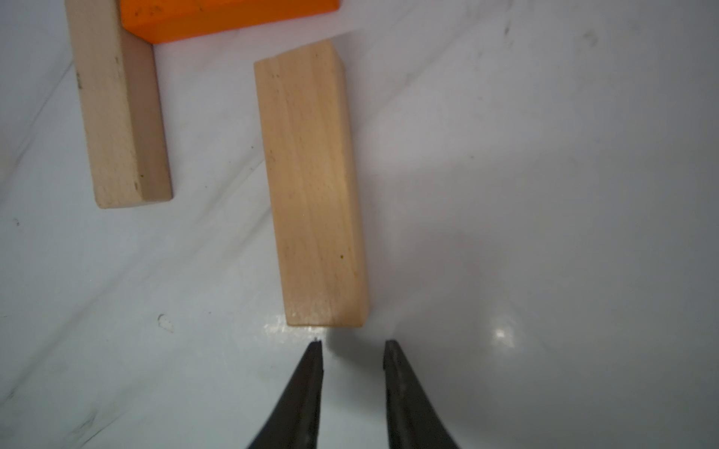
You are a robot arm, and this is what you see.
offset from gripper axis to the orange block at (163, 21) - 7.5 cm left / 10.7 cm up
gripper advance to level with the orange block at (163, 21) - 5.7 cm
